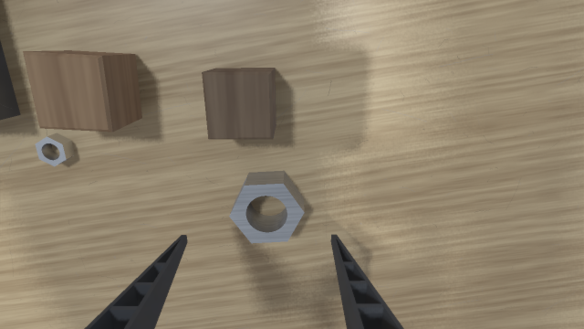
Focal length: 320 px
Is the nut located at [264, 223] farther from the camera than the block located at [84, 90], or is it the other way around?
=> nut
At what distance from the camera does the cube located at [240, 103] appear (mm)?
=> 155
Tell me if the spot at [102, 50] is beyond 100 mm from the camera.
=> yep
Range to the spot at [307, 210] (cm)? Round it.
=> 21
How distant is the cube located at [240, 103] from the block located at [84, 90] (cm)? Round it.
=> 7
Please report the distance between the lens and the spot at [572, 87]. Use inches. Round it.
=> 7
